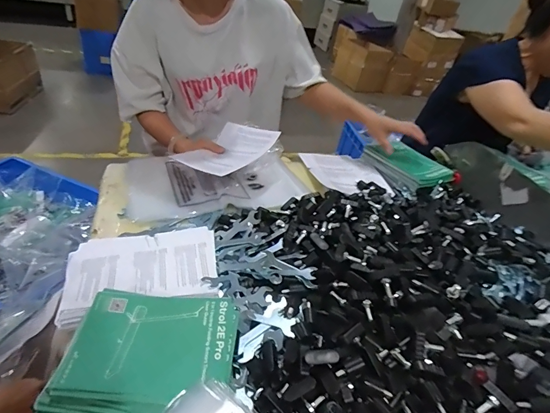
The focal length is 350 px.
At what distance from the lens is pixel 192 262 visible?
0.55m

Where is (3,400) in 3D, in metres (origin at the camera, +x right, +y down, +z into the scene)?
(-0.336, 0.240, 0.415)

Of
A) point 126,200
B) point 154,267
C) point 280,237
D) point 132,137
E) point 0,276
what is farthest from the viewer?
point 132,137

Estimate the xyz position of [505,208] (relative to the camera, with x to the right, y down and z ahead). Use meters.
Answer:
(0.471, 0.005, 0.747)

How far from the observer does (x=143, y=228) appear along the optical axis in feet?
2.03

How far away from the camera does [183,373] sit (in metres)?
0.38

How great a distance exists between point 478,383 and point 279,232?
0.34 meters

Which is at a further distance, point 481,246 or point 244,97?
point 244,97

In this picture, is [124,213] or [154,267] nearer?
[154,267]

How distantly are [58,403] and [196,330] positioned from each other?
0.16 metres

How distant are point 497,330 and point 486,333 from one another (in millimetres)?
12

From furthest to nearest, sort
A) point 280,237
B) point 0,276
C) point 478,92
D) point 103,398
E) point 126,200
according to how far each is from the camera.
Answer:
point 0,276, point 478,92, point 126,200, point 280,237, point 103,398

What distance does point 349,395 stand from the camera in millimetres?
398

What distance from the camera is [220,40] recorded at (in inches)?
34.23

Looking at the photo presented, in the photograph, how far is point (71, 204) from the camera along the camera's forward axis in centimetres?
118.6

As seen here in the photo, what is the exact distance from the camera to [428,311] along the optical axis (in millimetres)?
464

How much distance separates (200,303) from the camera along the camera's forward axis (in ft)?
1.47

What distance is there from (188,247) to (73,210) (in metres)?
0.78

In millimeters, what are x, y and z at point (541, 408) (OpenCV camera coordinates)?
(284, 216, 389)

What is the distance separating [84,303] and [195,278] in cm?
15.5

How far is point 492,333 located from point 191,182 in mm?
580

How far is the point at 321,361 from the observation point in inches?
15.89
